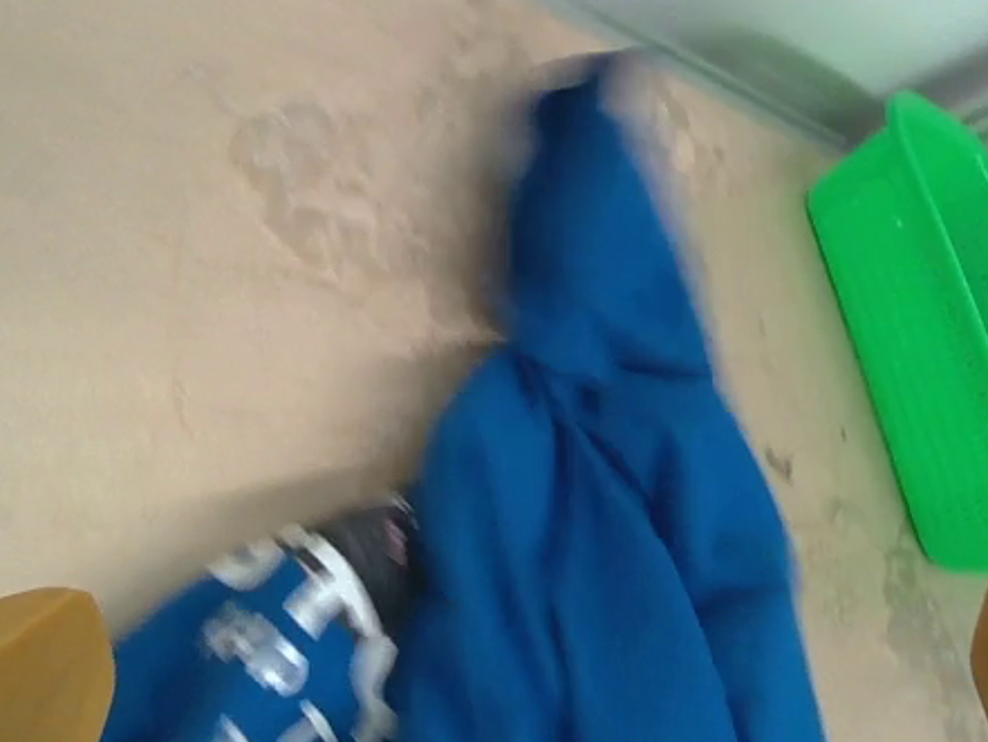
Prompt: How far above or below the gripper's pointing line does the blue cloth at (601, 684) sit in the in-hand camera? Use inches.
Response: 6.4 down

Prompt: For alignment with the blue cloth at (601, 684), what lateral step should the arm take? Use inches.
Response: 0.9 to the right

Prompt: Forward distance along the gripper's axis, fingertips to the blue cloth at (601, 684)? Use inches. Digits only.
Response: 5.1

